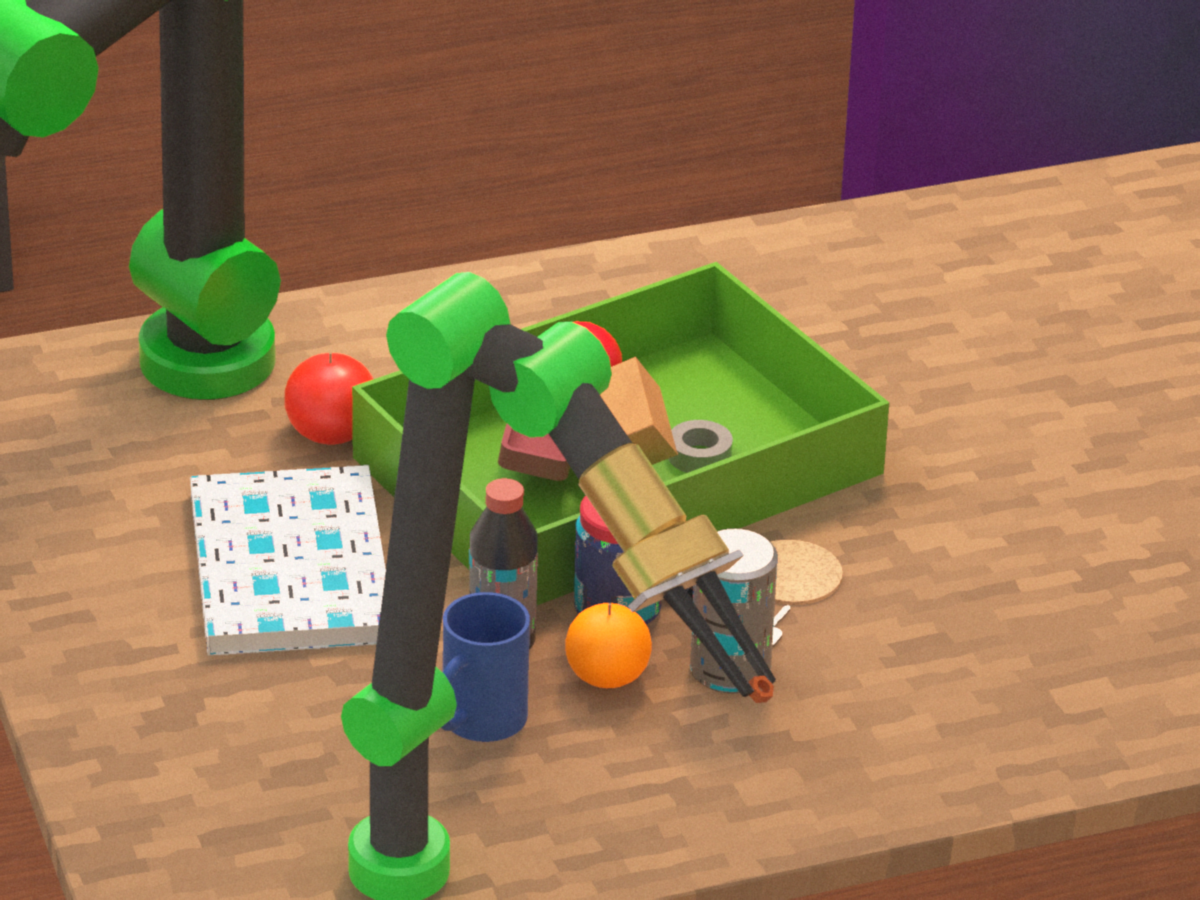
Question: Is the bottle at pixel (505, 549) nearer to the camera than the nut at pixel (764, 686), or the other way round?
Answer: the nut

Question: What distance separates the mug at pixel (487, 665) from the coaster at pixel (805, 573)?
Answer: about 0.35m

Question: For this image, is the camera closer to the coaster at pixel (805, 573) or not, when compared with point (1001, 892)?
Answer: yes

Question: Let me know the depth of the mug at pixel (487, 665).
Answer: about 3.29m

